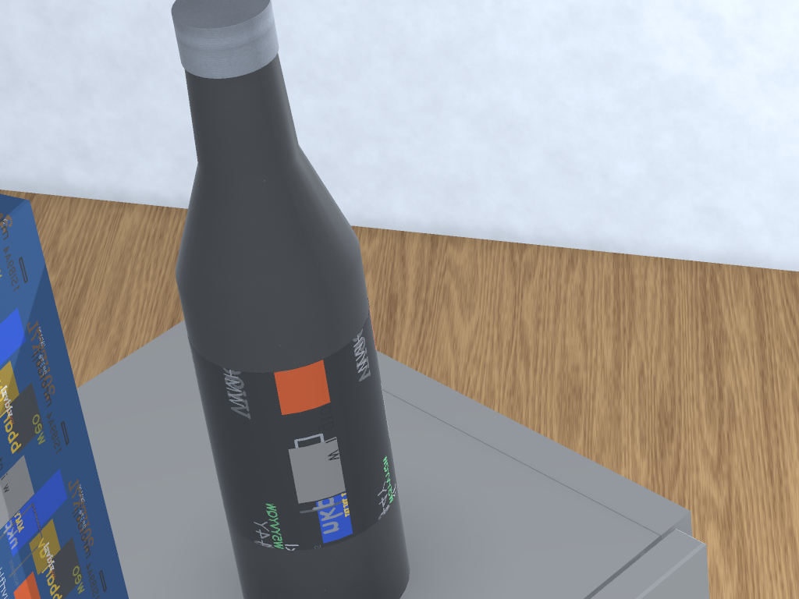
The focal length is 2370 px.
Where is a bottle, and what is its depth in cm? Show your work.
Position in the image: (281, 331)
Edges: (183, 316), (365, 287)
Size in pixels = √((365 − 183)² + (316 − 287)²) = 184 px
Real size ≈ 5.9 cm
Distance = focal length × real size / size in pixels = 2370 × 5.9 / 184 = 76.0 cm
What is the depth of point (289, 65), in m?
3.77
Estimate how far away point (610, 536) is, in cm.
84.0
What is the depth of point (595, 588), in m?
0.82
